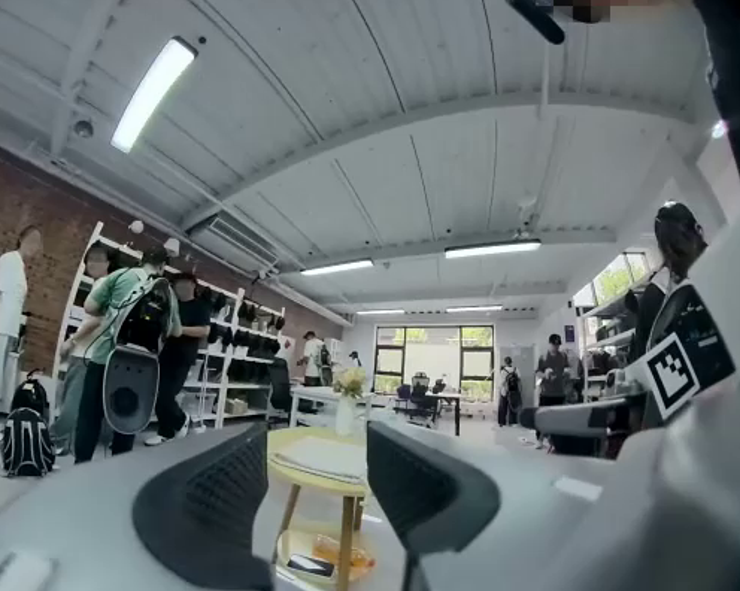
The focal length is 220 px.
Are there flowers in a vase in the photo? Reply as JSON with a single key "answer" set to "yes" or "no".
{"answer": "yes"}
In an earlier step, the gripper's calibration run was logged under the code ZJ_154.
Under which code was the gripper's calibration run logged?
ZJ_154
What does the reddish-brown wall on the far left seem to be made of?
The wall seems to be made of brick.
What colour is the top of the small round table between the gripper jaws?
The top of the small round table is yellow.
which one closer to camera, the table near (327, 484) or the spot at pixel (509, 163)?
The table near (327, 484).
